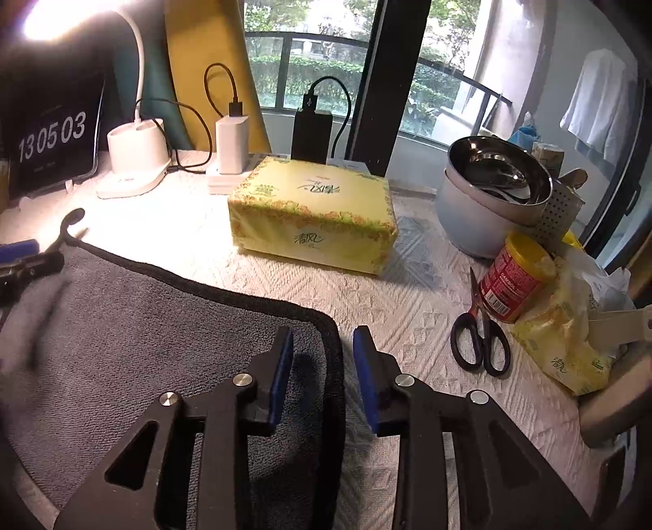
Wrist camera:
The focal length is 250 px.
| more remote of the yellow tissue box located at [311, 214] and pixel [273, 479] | the yellow tissue box located at [311, 214] |
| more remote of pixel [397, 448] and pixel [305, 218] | pixel [305, 218] |
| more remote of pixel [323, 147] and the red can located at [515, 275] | pixel [323, 147] |
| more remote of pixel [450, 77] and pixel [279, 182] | pixel [450, 77] |
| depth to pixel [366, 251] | 0.18 meters |
